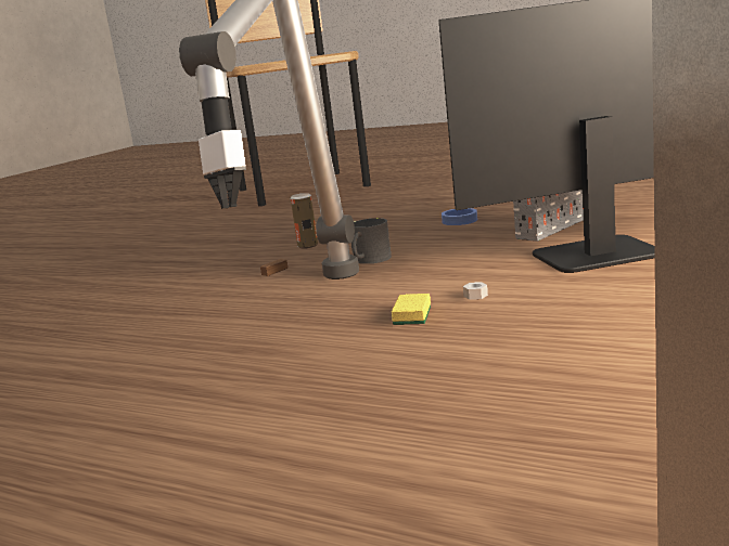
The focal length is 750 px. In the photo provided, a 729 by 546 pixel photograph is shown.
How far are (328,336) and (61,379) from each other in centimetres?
45.6

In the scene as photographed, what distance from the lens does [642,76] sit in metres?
1.478

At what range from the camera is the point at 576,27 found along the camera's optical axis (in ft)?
4.681

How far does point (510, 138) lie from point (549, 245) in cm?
31.9

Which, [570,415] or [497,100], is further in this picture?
[497,100]

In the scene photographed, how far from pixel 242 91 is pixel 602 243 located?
1363 mm

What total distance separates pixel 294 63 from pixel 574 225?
0.788m

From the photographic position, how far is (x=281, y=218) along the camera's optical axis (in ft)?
7.562

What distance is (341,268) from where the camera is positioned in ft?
5.268

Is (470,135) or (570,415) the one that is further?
(470,135)

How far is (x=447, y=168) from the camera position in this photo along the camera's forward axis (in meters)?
2.801

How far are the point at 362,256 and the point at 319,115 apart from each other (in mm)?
353

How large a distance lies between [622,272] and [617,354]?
38.4 cm

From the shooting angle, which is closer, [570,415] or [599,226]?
[570,415]

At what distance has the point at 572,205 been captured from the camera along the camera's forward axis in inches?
70.80

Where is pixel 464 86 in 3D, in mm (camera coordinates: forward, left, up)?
(1413, -187, 350)

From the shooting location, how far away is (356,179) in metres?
2.822

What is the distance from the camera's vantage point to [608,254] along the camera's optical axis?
1.527 m

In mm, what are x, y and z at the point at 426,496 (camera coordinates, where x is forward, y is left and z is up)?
(811, -67, -241)

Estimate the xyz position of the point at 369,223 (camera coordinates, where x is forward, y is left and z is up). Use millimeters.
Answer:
(1758, -11, 115)

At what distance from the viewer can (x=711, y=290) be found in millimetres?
429
